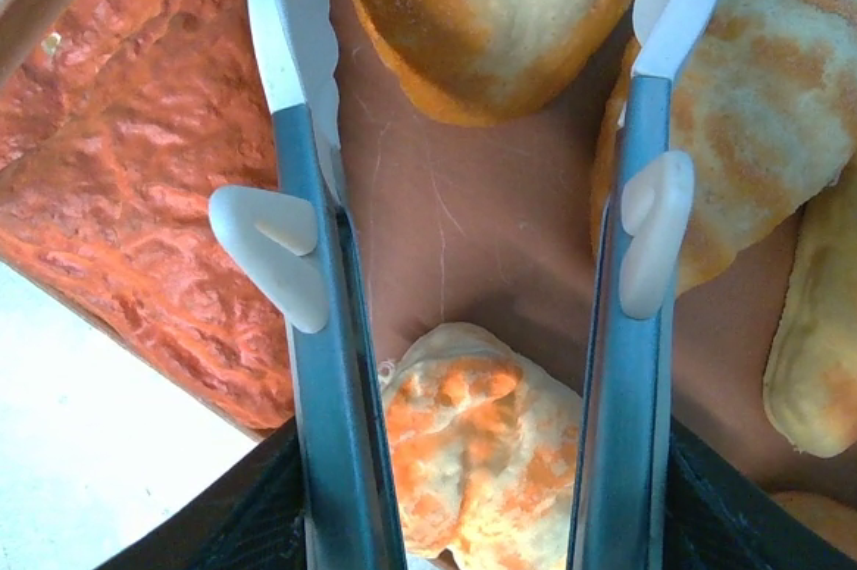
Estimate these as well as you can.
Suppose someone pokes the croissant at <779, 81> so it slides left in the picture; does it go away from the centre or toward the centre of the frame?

toward the centre

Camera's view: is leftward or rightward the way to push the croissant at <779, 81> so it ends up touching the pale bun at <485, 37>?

leftward

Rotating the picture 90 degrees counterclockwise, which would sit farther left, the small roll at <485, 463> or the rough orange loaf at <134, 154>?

the rough orange loaf

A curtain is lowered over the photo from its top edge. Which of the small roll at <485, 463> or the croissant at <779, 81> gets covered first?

the croissant

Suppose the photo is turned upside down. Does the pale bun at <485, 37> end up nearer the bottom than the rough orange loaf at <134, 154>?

yes

